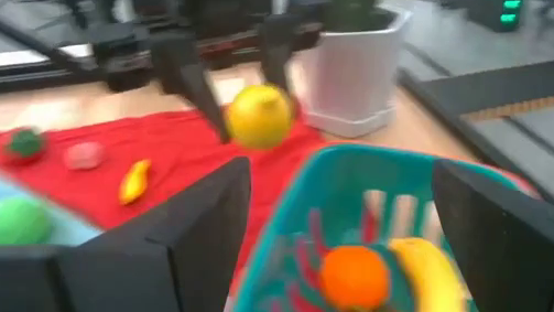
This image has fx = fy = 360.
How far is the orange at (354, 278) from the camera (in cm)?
27.3
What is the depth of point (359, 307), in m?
0.26
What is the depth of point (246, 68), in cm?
64.5
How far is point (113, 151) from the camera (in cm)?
44.2
